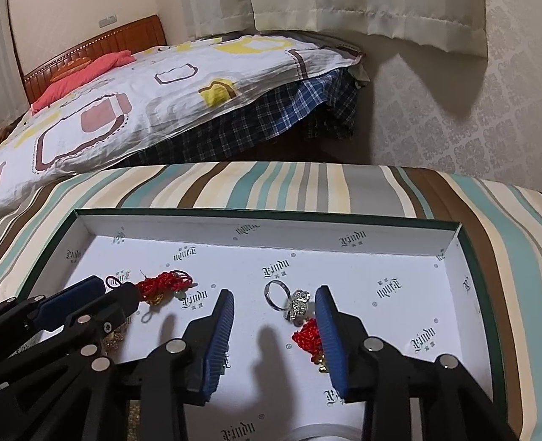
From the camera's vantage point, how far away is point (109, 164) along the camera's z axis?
0.447 m

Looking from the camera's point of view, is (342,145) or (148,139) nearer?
(148,139)

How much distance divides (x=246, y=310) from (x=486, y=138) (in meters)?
0.701

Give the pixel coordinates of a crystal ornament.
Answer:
(287,302)

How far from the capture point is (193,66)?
23.35 inches

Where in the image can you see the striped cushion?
(535, 281)

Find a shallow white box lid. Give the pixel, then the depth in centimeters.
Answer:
[264, 224], 17.4 centimeters

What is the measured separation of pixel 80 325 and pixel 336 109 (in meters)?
0.874

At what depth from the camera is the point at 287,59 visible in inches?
22.78

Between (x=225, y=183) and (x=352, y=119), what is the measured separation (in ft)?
2.327

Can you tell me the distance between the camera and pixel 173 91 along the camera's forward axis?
52.5 centimetres

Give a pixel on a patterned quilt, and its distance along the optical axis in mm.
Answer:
[133, 103], 503 mm

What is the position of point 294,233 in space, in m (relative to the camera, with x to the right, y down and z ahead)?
(0.016, 0.009, 0.174)

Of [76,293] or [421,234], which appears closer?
[76,293]

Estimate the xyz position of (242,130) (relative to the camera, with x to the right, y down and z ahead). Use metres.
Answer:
(-0.072, -0.227, 0.629)

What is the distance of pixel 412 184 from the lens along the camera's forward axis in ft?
0.776

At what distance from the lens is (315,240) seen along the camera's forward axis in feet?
0.576

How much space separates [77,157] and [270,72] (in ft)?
1.563

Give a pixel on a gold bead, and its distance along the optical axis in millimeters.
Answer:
(160, 287), 163 millimeters

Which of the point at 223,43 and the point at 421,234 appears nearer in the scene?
the point at 421,234

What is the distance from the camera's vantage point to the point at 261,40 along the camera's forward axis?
2.445 feet

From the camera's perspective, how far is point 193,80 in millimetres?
546
